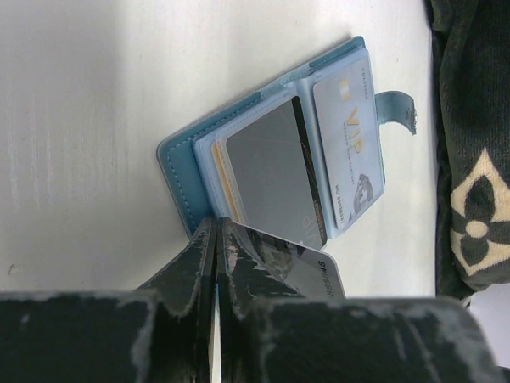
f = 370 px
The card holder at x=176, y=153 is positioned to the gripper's left.
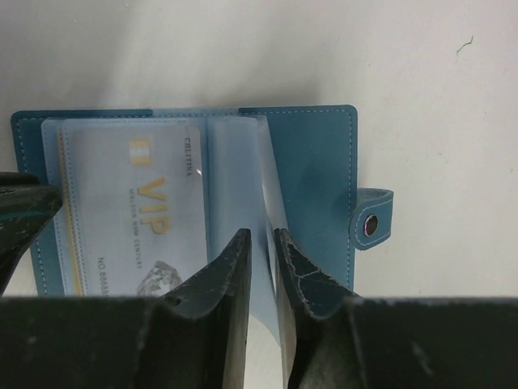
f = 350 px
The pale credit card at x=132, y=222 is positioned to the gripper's left.
